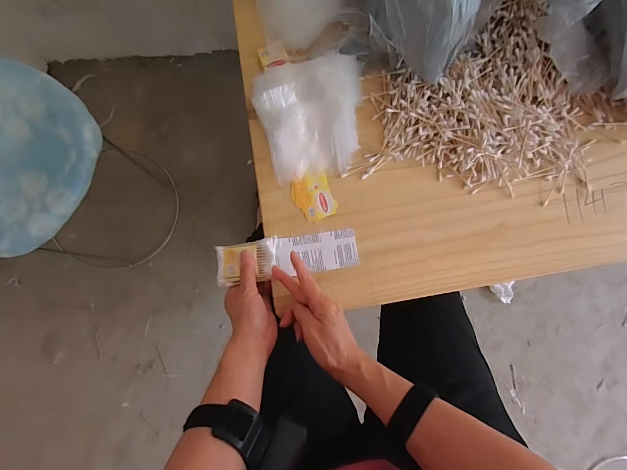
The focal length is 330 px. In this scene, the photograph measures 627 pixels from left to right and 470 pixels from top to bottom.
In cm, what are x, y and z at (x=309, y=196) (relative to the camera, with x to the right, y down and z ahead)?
(-0.6, -5.4, 46.9)

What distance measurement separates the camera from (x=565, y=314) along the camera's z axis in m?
0.995

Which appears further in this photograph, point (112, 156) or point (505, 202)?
point (112, 156)

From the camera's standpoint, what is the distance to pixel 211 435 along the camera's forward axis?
0.297m

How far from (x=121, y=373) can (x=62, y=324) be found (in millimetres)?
190

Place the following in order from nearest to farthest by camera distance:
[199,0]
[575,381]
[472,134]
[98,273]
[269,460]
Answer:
1. [269,460]
2. [472,134]
3. [199,0]
4. [98,273]
5. [575,381]

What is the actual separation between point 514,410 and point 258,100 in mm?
1062

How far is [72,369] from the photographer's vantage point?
0.830m

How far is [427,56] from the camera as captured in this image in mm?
428

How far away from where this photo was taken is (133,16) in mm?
791

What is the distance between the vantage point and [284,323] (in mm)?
426

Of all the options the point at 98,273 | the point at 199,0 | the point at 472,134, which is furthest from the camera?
the point at 98,273

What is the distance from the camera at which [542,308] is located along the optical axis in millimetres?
993

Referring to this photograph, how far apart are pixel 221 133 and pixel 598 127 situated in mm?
806

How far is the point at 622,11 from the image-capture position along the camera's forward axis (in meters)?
0.438

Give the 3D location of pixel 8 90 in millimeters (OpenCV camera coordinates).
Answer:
(-462, -219, 503)

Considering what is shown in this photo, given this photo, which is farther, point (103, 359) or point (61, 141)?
point (103, 359)

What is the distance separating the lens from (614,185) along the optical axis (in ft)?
1.707

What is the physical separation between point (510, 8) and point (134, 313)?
102.1 centimetres

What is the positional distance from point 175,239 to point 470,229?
0.741m

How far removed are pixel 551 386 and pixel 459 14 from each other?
1.059 metres

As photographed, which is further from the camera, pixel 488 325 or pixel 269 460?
pixel 488 325

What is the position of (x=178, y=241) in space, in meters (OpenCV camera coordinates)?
(-0.369, 0.019, 0.911)
